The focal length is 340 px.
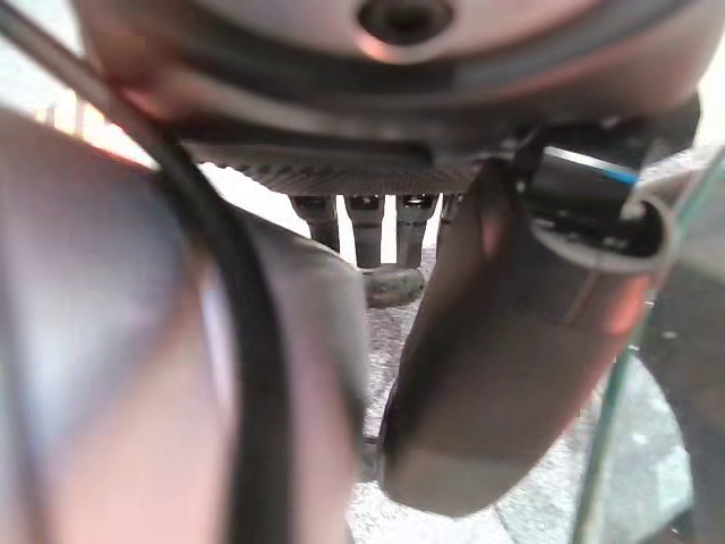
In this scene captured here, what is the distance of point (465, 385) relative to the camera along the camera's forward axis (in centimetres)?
7.6

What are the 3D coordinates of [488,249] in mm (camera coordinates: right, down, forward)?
(20, -7, 62)

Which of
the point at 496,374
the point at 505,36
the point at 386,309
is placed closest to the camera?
the point at 505,36

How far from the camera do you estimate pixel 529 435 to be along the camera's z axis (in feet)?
0.26

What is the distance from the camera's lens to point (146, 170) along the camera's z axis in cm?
6.3

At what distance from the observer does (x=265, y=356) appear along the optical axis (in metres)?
0.07

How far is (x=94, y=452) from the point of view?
0.05 metres

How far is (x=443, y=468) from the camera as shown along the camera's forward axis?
0.09 metres

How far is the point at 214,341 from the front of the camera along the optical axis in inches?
2.51

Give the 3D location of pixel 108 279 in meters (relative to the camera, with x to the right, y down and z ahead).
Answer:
(-0.043, -0.001, 0.054)

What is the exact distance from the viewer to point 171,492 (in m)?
0.06

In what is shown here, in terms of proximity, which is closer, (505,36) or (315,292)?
(505,36)

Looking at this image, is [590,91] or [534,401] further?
[534,401]

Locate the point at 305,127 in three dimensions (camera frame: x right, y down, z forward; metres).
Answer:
(-0.013, -0.027, 0.057)

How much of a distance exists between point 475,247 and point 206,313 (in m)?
0.05

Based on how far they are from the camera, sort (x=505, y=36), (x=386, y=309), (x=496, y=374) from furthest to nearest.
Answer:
(x=386, y=309)
(x=496, y=374)
(x=505, y=36)

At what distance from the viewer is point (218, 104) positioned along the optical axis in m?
0.06

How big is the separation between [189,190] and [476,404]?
7.3cm

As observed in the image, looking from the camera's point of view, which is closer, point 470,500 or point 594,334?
point 594,334

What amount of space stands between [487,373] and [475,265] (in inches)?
0.92

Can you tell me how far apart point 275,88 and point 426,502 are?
107 millimetres

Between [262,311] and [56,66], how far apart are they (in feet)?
0.17

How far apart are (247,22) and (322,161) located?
23mm
